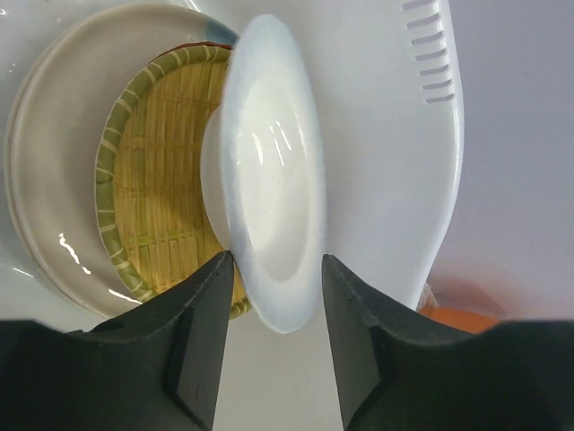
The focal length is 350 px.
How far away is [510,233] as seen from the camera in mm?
485

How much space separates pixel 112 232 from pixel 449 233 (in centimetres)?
51.8

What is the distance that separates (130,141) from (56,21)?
71 mm

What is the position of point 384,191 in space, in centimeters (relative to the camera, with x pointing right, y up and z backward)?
(8.7, 2.3, -29.3)

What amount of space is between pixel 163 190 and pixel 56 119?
65 mm

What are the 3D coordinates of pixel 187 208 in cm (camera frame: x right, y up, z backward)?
(-5.9, 0.6, -22.5)

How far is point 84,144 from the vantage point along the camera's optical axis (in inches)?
7.30

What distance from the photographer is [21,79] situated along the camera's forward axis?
0.172 meters

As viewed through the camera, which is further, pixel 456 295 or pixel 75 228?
pixel 456 295

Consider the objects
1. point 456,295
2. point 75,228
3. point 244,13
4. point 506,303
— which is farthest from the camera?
point 456,295

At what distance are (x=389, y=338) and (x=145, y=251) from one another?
0.171 m

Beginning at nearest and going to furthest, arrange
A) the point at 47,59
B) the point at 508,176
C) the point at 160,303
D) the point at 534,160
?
the point at 160,303
the point at 47,59
the point at 534,160
the point at 508,176

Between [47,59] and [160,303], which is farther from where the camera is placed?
[47,59]

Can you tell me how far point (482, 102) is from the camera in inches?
12.83

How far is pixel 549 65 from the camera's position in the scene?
26.9 cm

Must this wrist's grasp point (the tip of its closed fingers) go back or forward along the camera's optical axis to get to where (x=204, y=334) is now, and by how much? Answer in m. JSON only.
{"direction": "back", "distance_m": 0.051}

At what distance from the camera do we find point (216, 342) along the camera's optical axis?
11.7 cm

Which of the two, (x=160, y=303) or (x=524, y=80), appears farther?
(x=524, y=80)

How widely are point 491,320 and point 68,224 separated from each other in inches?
28.64

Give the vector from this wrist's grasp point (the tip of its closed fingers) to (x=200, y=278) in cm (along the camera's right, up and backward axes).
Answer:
(-2.4, -0.1, 3.9)

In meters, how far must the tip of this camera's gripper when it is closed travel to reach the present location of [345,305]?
0.055

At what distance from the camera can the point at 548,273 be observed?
528mm

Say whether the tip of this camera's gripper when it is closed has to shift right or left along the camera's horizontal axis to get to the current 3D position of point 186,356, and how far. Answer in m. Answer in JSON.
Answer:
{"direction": "left", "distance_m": 0.020}

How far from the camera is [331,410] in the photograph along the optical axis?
230mm

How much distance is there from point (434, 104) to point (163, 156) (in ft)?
0.620

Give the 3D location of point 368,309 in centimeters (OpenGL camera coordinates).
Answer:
(2.2, -2.2, -8.6)

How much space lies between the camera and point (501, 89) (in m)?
0.305
